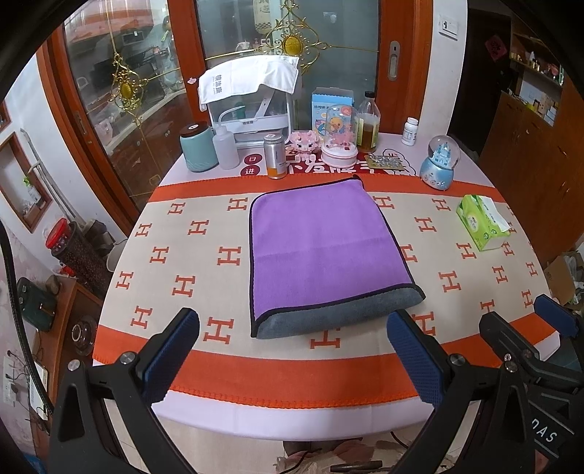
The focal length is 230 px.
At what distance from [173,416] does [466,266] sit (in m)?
0.63

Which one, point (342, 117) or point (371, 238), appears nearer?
point (371, 238)

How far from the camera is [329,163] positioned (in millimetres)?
592

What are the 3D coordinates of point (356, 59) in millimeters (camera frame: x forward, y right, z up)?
(548, 228, 647)

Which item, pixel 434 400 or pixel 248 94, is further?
pixel 248 94

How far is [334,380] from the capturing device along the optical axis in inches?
11.23

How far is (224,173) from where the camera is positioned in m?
0.61

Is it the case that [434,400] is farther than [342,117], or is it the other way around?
[342,117]

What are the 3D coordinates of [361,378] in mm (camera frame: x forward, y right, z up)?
(283, 106, -196)

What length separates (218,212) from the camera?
50.7 centimetres

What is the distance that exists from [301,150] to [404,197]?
30.9 centimetres

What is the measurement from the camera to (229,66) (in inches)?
18.72

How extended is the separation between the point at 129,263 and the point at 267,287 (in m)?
0.35

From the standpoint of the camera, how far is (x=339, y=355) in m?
0.31

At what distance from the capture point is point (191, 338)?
99 millimetres

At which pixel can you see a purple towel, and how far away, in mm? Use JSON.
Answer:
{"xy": [318, 244], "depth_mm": 428}

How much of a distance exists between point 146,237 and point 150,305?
0.634 ft

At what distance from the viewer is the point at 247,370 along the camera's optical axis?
0.30m
